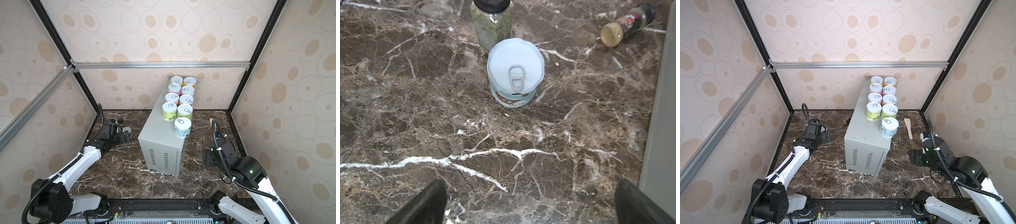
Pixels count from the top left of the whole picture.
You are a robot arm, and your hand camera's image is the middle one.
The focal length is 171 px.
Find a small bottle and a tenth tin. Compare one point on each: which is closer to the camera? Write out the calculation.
Small bottle: pixel (628, 24), depth ~ 30.1 cm
Tenth tin: pixel (515, 73), depth ~ 21.7 cm
Depths: 21.7 < 30.1
Closer to the camera: tenth tin
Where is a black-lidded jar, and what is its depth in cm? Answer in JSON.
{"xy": [492, 12], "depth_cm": 19.8}
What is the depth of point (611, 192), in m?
0.25
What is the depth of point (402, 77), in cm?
25.3
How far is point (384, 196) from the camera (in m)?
0.21
